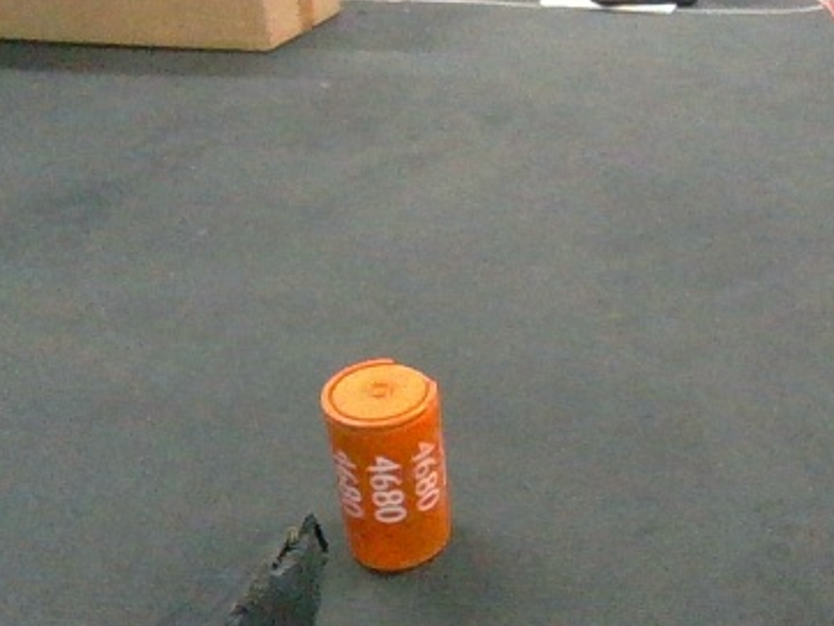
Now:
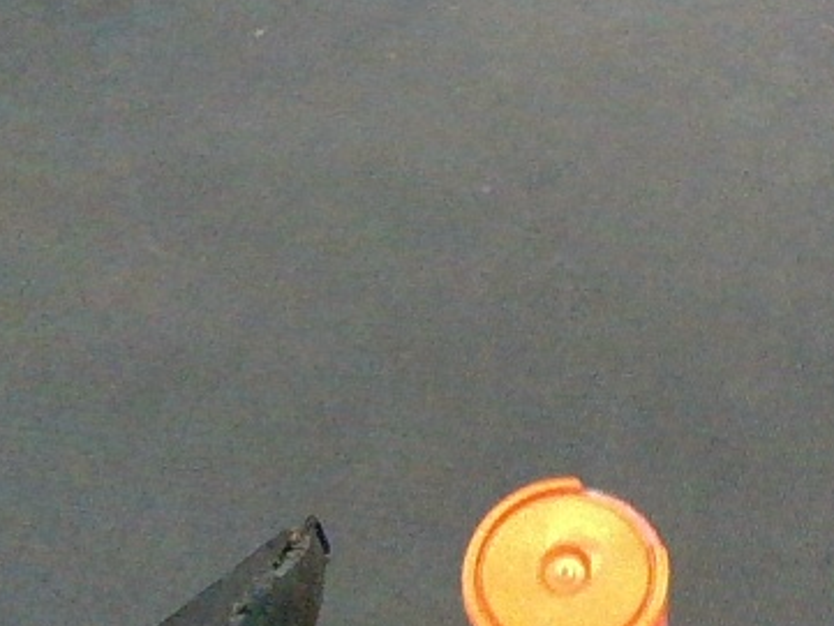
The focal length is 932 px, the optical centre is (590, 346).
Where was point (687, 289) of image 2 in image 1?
[485, 356]
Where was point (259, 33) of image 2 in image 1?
[201, 232]
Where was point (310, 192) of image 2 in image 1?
[232, 312]
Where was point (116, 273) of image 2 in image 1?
[88, 352]
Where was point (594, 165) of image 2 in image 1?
[431, 298]
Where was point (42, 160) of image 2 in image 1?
[35, 296]
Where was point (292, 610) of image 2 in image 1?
on the gripper
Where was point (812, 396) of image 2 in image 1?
[560, 403]
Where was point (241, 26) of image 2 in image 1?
[188, 228]
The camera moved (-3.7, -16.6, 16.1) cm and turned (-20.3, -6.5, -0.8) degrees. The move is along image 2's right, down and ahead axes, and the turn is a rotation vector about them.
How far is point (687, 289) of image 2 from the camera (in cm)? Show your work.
In image 1: (485, 356)
Lens distortion: small
Without the rotation = (485, 356) rotated by (20.3, 6.5, 0.8) degrees = (591, 12)
Disparity in y = 12 - 289 = -277 px
Pixels from centre = 12 - 346 = -334 px
Depth = (focal length * move down - pixels from centre * move ahead) / disparity = (932 * (-16.6) - (-334) * 16.1) / (-277) = (-15471.2 - (-5377.4)) / (-277) = -10093.8 / (-277) = 36.4 cm
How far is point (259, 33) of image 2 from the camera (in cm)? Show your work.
In image 1: (201, 232)
Lens distortion: small
Without the rotation = (201, 232) rotated by (20.3, 6.5, 0.8) degrees = (289, -127)
Disparity in y = -127 - 33 = -160 px
Pixels from centre = -127 - 346 = -473 px
Depth = (focal length * move down - pixels from centre * move ahead) / disparity = (932 * (-16.6) - (-473) * 16.1) / (-160) = (-15471.2 - (-7615.3)) / (-160) = -7855.9 / (-160) = 49.1 cm
